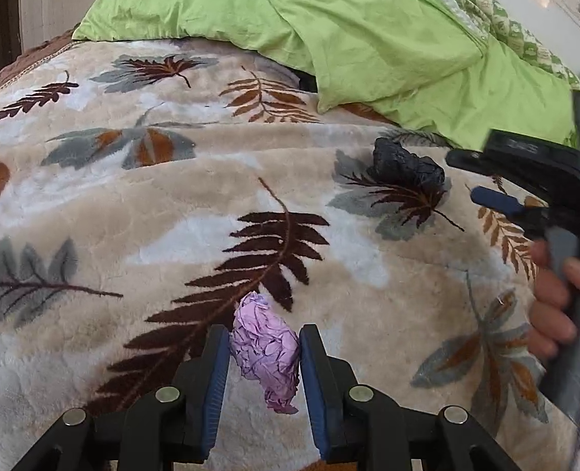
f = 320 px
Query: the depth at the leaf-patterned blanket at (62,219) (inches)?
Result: 6.0 inches
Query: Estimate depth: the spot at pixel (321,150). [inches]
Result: 11.4 inches
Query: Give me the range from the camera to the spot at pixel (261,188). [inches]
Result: 9.2 inches
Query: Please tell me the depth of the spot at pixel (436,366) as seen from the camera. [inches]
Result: 7.0 inches
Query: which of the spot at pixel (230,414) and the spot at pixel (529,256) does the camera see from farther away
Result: The spot at pixel (529,256)
